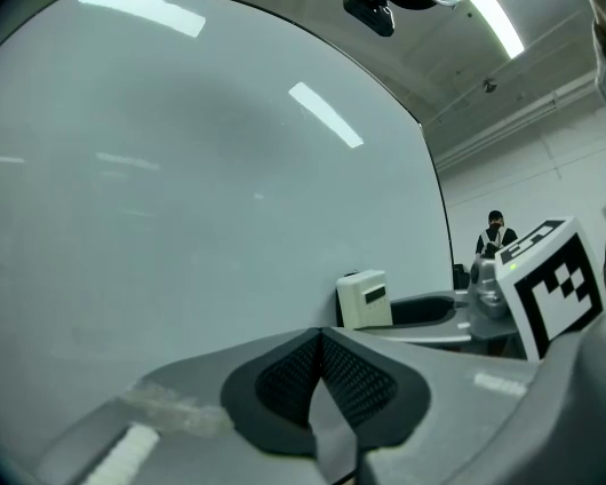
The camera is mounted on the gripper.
[request] What's the 3D distance the white eraser near (363, 299) to the whiteboard near (196, 171)?
[1] 10 centimetres [2] 32 centimetres [3] 57 centimetres [4] 18 centimetres
[reply] [4] 18 centimetres
[request] how far away is the white eraser near (363, 299) from the camera in this shot
[1] 21 centimetres [2] 30 centimetres [3] 14 centimetres [4] 10 centimetres
[reply] [3] 14 centimetres
[request] Please report the distance between the lens and the whiteboard near (196, 171).
[1] 13 centimetres [2] 6 centimetres [3] 9 centimetres
[reply] [1] 13 centimetres
[request] How far does the spot at pixel (454, 325) lie from the point of view of this shot?
[1] 19 centimetres [2] 2 centimetres [3] 9 centimetres [4] 4 centimetres
[reply] [3] 9 centimetres
[request] How do the spot at pixel (412, 100) and the spot at pixel (161, 142) compare, which is closer to the camera?
[1] the spot at pixel (412, 100) [2] the spot at pixel (161, 142)
[reply] [2] the spot at pixel (161, 142)
